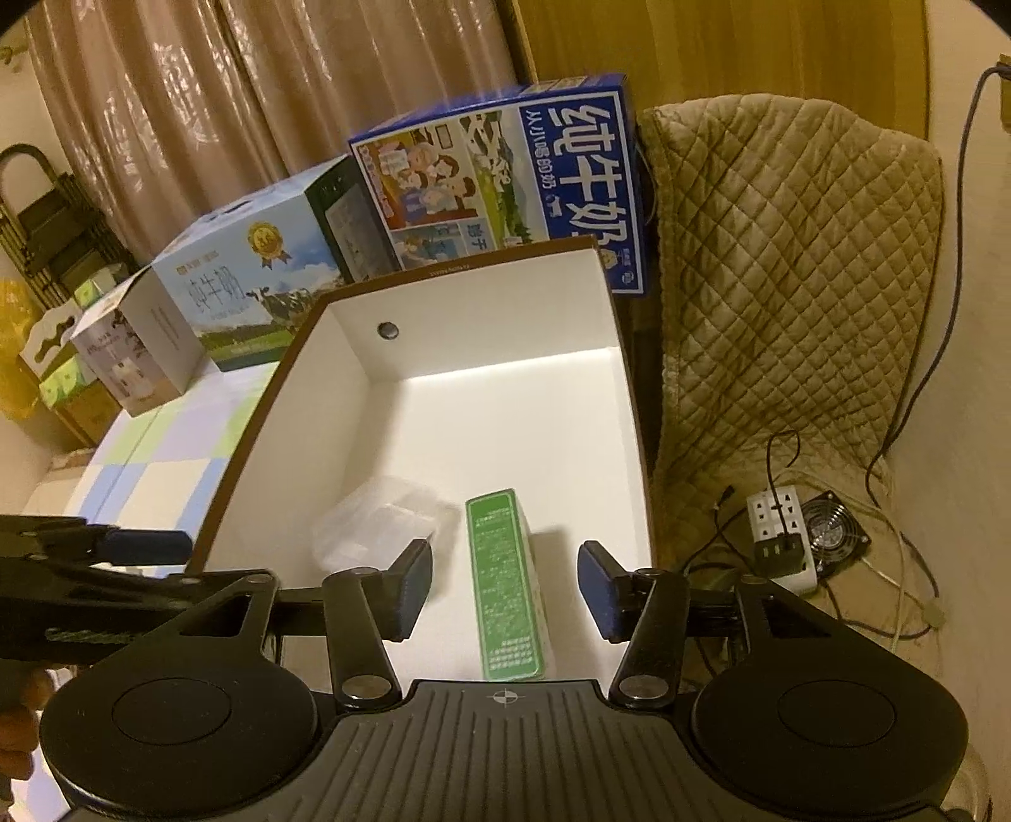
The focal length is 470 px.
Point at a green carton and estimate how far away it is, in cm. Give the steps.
Position in the image: (505, 588)
Endpoints: (473, 589), (537, 582)
Size in the image = sqrt((537 - 473)^2 + (589 - 582)^2) = 64 px
Actual size ≈ 3.4 cm
Distance from the camera = focal length * actual size / size in the image = 470 * 3.4 / 64 = 25.0 cm
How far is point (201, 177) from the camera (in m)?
1.213
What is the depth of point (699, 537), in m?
0.616
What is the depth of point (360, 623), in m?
0.074
